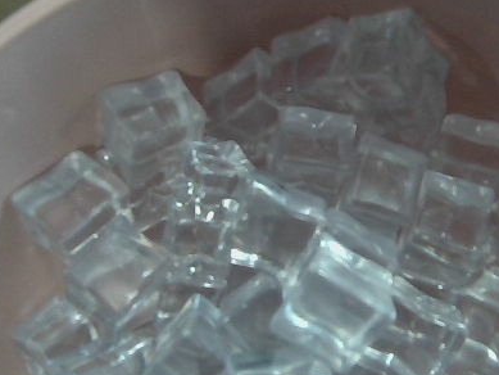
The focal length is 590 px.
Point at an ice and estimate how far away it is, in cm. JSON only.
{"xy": [67, 204], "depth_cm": 16.8}
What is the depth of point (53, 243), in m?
0.166
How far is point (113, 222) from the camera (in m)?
0.169
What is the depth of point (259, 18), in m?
0.151
